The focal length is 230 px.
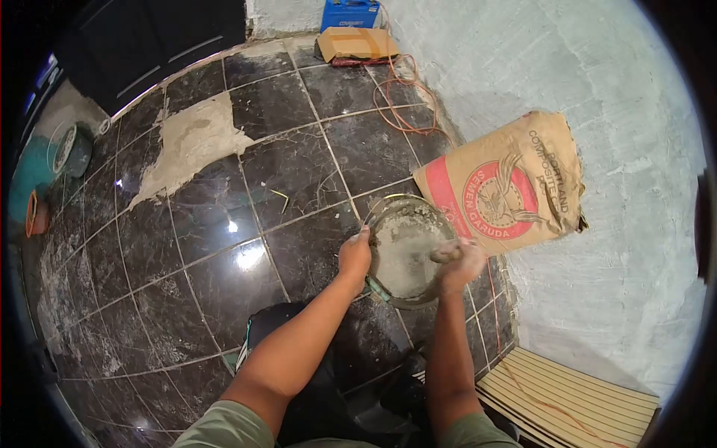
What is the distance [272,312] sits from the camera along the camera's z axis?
0.41m

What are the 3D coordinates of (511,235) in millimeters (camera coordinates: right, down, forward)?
(435, 25, 557)

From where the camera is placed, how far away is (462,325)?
0.39 m

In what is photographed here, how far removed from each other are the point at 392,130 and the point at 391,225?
0.44 metres

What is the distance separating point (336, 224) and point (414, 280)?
299 millimetres

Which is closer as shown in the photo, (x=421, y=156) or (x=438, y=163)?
(x=438, y=163)

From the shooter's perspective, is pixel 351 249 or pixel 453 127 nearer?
pixel 351 249

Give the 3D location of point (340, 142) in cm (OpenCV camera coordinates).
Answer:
(-7.1, -29.7, 77.3)

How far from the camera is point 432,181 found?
71.4cm

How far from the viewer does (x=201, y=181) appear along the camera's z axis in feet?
2.10

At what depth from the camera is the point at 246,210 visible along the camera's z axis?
26.42 inches

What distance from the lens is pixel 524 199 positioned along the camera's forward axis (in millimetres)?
477

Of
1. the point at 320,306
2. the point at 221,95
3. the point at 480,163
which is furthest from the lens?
the point at 221,95

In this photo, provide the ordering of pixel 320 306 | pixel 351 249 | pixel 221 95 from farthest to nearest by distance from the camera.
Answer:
pixel 221 95 > pixel 351 249 > pixel 320 306

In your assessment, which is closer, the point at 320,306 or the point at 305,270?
the point at 320,306

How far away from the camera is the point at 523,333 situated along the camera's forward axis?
0.85 meters

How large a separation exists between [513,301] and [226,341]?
120.7 cm

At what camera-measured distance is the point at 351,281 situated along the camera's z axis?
404 millimetres

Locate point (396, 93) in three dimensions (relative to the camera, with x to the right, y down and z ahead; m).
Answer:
(0.160, -0.578, 0.872)

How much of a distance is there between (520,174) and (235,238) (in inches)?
32.87

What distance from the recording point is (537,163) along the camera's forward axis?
0.42m

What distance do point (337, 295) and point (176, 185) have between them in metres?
0.69

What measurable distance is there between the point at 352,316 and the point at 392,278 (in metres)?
0.22
